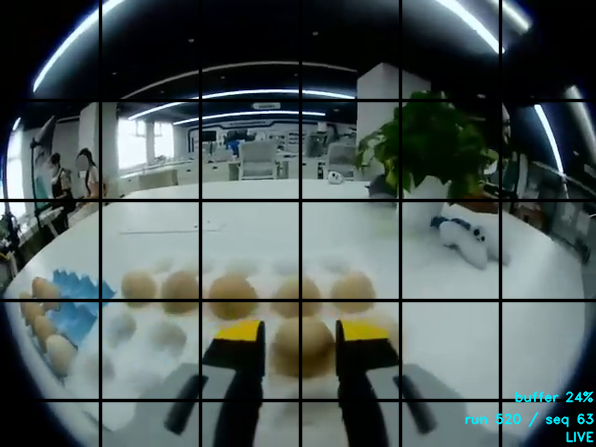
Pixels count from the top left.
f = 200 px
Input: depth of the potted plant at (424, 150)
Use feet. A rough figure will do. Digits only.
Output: 1
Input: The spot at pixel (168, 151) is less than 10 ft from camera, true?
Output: no
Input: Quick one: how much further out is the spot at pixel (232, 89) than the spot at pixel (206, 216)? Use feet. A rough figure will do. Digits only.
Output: 11
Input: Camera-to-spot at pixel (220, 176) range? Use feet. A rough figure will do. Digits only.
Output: 8
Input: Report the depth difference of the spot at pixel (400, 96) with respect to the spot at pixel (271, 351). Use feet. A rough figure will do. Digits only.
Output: 7
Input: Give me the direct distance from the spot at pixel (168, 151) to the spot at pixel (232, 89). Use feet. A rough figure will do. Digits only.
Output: 10
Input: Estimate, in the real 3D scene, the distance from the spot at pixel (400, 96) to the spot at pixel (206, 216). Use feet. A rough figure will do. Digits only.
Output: 11
